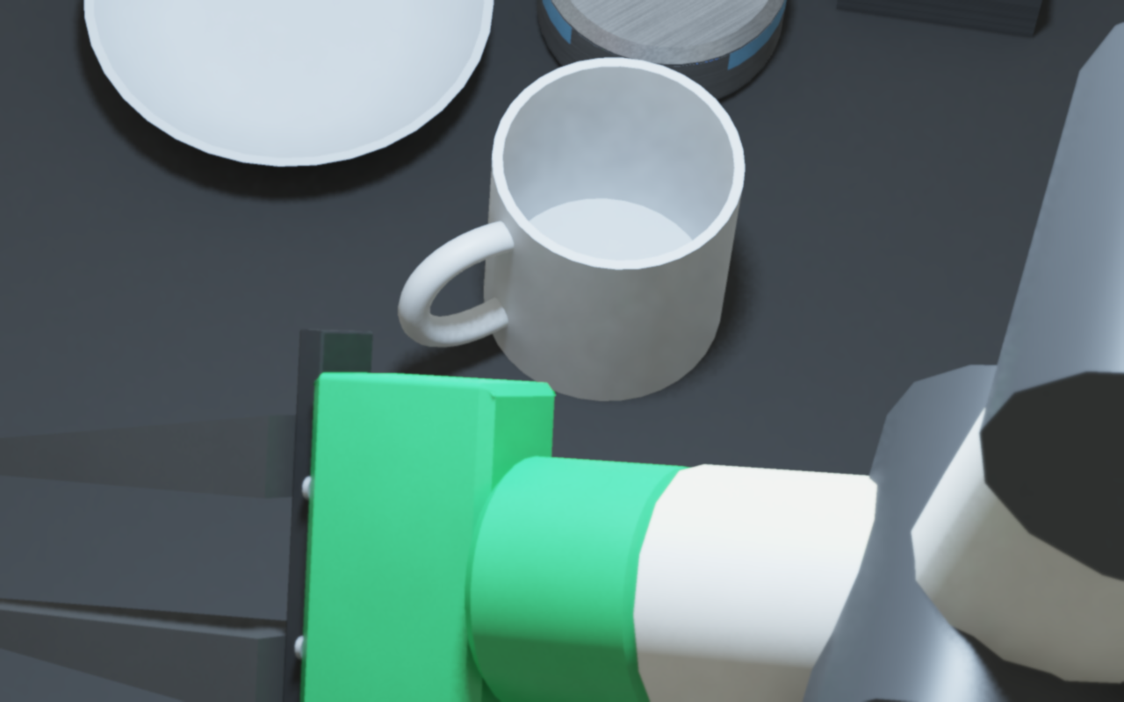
is the point at (163, 455) behind the point at (324, 153) depth-wise
Return a boolean. false
Camera-to-point at (1077, 47) range? around 4.4 feet
Could you estimate how far the mug at (600, 196) is from the camera? around 4.2 feet
Work out how far the point at (429, 55) is from the camera's viewpoint. around 4.3 feet
How far is the point at (277, 31) from me, looking through this camera? around 4.3 feet
